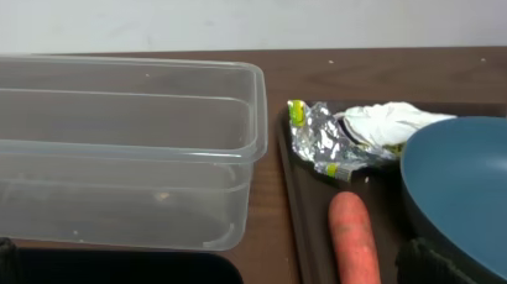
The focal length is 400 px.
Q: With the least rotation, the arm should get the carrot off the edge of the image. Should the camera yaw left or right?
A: left
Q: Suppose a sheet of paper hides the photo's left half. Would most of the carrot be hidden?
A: no
